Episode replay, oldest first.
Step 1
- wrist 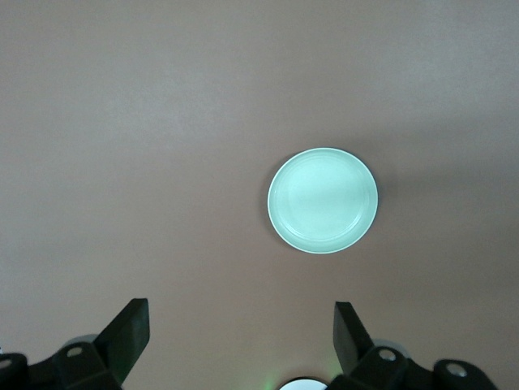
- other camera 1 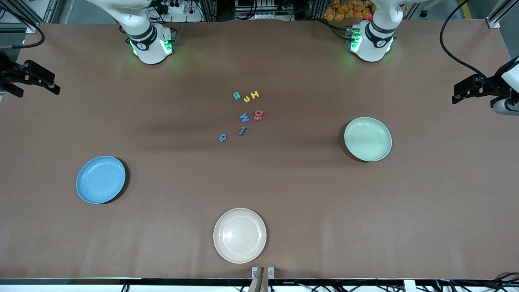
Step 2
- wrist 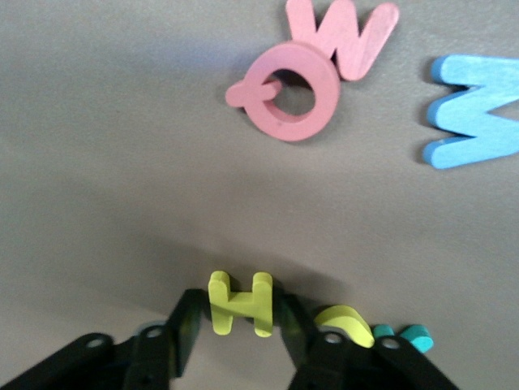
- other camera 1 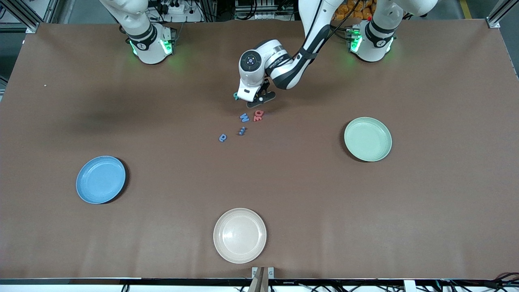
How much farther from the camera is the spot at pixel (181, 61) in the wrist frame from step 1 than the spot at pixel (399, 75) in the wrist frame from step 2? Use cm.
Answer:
43.5
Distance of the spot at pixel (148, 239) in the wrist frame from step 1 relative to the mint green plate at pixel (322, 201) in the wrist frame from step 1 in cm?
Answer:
35.2
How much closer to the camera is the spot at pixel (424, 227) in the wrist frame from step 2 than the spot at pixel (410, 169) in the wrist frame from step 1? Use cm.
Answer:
44.9
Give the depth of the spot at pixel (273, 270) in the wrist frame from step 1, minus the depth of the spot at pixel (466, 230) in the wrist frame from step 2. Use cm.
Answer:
50.3
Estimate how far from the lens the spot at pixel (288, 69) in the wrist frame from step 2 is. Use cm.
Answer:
11.3
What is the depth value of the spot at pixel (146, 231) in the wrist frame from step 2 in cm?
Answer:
14.3
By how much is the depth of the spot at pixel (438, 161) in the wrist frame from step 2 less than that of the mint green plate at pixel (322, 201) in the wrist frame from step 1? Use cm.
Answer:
48.0
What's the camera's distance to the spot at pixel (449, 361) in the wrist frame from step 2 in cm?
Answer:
15.6
